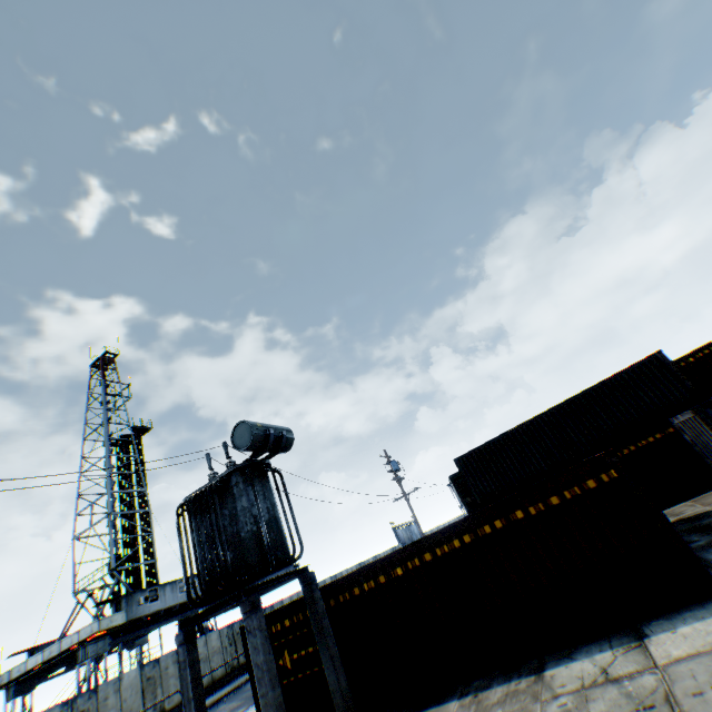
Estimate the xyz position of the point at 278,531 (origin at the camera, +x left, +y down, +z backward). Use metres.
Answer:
(1.99, 4.50, -9.14)

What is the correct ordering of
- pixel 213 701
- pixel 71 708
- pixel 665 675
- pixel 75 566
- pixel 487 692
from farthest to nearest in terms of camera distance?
pixel 75 566, pixel 213 701, pixel 71 708, pixel 487 692, pixel 665 675

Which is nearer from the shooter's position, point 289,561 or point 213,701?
point 289,561

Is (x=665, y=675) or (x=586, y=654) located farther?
(x=586, y=654)

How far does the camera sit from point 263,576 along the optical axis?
27.1 feet

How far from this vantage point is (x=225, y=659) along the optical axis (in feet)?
86.1

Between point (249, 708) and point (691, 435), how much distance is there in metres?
20.8

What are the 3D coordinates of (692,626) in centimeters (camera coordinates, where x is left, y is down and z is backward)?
(-590, 475, -625)

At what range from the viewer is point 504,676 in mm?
7641

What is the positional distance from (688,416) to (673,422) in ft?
5.54

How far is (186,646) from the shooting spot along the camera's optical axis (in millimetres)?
8172

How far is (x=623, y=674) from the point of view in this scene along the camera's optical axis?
5.86 meters

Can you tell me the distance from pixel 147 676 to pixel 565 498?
27718 millimetres

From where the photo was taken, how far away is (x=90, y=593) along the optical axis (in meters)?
30.8

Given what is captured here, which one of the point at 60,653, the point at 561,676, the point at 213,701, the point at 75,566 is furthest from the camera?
the point at 75,566

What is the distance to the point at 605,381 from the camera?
19.1 m

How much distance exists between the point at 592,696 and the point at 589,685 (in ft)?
1.20

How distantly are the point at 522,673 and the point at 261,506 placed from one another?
675 cm

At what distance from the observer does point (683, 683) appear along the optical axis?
5055 mm

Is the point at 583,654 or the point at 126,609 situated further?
the point at 126,609

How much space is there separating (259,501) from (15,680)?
35.7 meters

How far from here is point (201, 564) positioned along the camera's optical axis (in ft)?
28.2

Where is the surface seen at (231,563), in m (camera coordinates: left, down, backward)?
(3.10, 5.18, -8.88)
